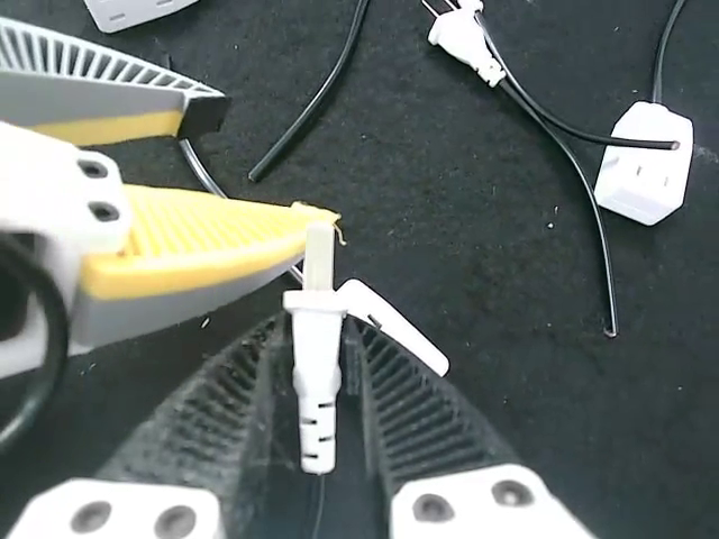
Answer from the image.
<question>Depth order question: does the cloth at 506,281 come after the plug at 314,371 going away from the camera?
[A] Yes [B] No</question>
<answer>A</answer>
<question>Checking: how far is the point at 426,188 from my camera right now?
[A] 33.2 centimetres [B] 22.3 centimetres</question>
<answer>B</answer>
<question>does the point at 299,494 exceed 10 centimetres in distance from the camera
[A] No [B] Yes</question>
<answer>B</answer>
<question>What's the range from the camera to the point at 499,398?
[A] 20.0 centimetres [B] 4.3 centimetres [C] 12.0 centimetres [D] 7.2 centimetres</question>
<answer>A</answer>
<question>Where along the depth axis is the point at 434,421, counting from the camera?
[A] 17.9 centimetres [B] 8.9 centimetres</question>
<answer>B</answer>
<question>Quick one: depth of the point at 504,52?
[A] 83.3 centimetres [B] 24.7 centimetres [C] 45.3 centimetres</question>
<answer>B</answer>
